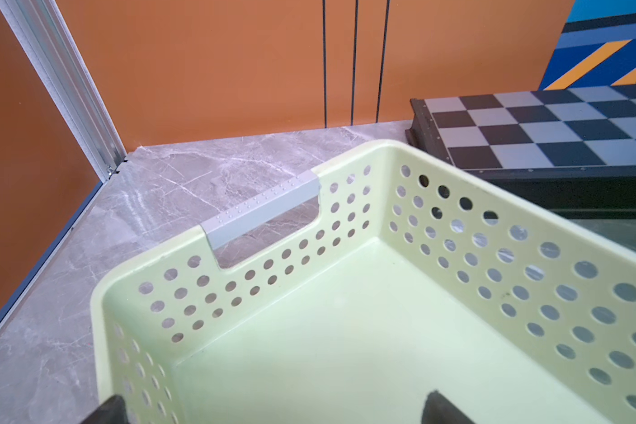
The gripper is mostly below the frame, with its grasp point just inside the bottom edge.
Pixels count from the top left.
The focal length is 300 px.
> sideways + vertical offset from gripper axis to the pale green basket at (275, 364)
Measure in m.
left 0.001 meters, down 0.069 meters
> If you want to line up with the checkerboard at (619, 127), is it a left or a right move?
right
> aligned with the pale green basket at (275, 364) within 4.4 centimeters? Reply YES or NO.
NO
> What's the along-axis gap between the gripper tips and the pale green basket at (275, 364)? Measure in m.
0.079 meters
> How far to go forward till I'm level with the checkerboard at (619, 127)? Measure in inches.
8.6 inches
